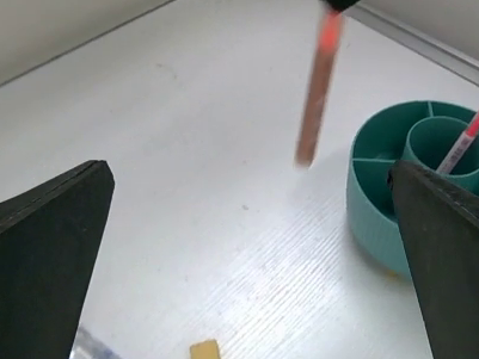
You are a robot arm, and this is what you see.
(1) fingers to the tan eraser how far
(in millimeters)
Solution: Approx. 286 mm
